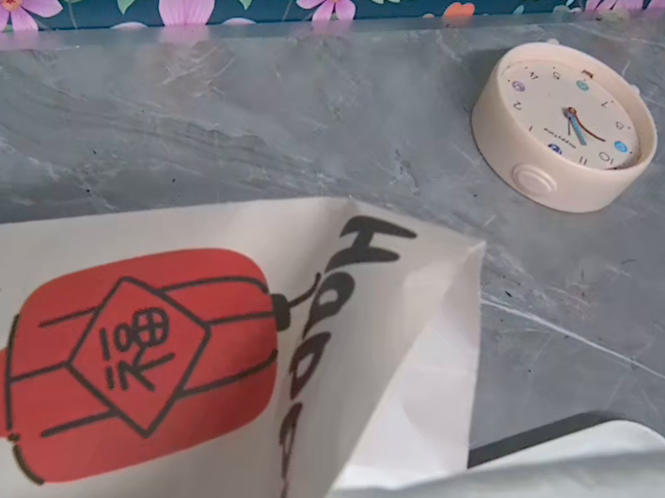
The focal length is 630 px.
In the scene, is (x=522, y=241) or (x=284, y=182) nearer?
(x=284, y=182)

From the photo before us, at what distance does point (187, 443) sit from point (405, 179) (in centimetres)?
31.6

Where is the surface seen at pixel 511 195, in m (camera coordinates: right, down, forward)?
(0.123, -0.032, 0.463)

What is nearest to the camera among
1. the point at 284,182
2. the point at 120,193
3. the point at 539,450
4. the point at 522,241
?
the point at 539,450

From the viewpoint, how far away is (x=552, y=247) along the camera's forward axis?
0.44m

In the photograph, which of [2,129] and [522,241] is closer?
[2,129]

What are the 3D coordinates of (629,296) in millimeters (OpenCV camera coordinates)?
(196, 33, 438)

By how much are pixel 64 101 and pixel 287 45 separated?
6.75 inches

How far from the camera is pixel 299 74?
0.47m

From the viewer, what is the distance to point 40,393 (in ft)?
0.53

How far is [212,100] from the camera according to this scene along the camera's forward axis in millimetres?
433

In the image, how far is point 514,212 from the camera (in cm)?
45.4

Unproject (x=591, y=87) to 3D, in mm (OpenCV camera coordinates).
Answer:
(192, -110, 509)

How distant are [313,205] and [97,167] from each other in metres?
0.24

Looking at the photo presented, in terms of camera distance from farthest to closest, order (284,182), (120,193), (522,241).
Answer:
1. (522,241)
2. (284,182)
3. (120,193)

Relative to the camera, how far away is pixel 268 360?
0.16 m

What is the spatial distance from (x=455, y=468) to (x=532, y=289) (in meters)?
0.31

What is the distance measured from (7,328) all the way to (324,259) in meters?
0.10

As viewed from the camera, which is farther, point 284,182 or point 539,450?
point 284,182

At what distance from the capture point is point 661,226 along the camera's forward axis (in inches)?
19.27

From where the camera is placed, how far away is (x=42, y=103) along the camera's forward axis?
390 millimetres

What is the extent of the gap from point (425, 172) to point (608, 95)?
0.17m

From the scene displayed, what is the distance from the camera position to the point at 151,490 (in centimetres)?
14.2
